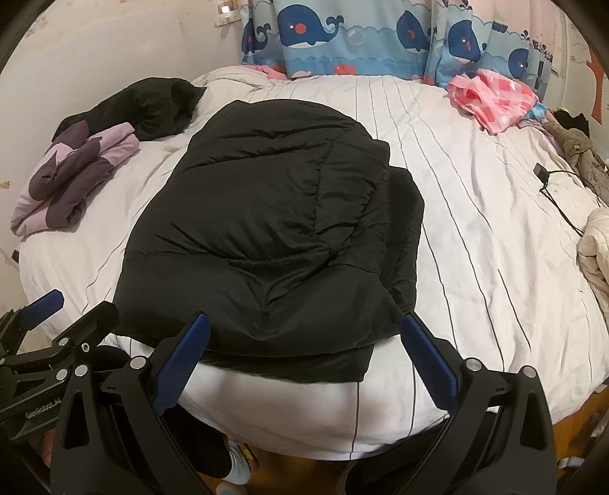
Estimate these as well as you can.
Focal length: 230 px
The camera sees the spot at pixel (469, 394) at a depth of 0.048 metres.
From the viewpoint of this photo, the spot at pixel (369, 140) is 0.232 metres away.
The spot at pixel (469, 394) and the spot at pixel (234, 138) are 0.276 metres apart.
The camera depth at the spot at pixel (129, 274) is 0.157 metres.
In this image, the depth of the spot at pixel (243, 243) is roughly 0.161 metres.
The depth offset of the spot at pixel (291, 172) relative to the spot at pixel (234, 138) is -0.045 metres.
